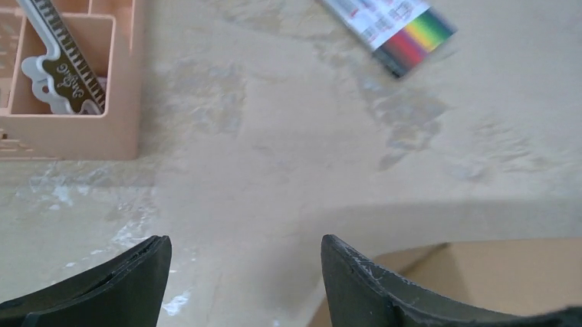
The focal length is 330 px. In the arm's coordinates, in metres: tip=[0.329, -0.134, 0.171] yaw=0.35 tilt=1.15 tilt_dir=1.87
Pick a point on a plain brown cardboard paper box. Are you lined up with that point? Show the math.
Plain brown cardboard paper box: at (515, 277)
Where the gripper would land, going straight down: (232, 268)
Error right in the image ≈ 0.171 m
Error up in the image ≈ -0.012 m
Image right, in the arm's axes = (cos(yaw), sin(yaw)) = (cos(0.35), sin(0.35)) = (0.939, 0.343)
Image up, in the arm's axes = (-sin(yaw), cos(yaw)) = (-0.343, 0.939)
Move = error right × image right + error up × image up = 0.171 × (0.939, 0.343) + (-0.012) × (-0.343, 0.939) = (0.165, 0.047) m
Goal = tip + move = (0.329, -0.134) + (0.165, 0.047) = (0.494, -0.087) m
Length of the move = √(0.165² + 0.047²) = 0.172 m
Lined up (within 0.02 m)? 0.172 ≥ 0.02, so no
